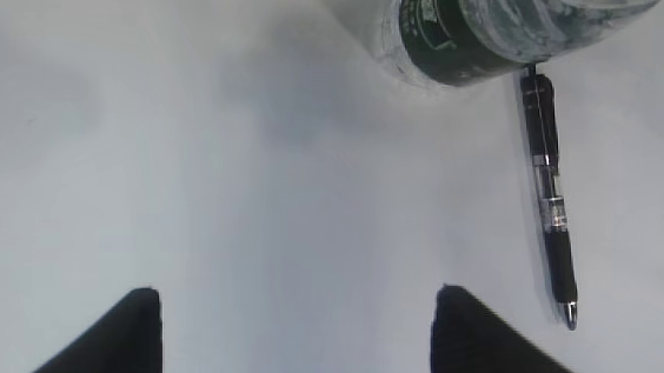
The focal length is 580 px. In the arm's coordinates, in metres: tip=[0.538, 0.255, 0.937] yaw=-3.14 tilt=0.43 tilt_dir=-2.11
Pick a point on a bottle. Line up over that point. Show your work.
Bottle: pixel (476, 19)
Spot straight below the gripper: (217, 240)
Offset right in the image ≈ 0.085 m
Offset up in the image ≈ 0.090 m
Image right, in the arm's axes = (cos(yaw), sin(yaw)) = (cos(-3.14), sin(-3.14)) = (-1.000, -0.002)
Image up, in the arm's axes = (-sin(yaw), cos(yaw)) = (0.002, -1.000)
Move = offset right * image right + offset up * image up = 0.085 * (-1.000, -0.002) + 0.090 * (0.002, -1.000) = (-0.085, -0.090) m
New position = tip + move = (0.538, 0.255) + (-0.085, -0.090) = (0.453, 0.165) m
Length of the move = sqrt((-0.085)^2 + (-0.090)^2) = 0.124 m
Lined up to begin with (within 0.02 m)? 0.124 >= 0.02, so no
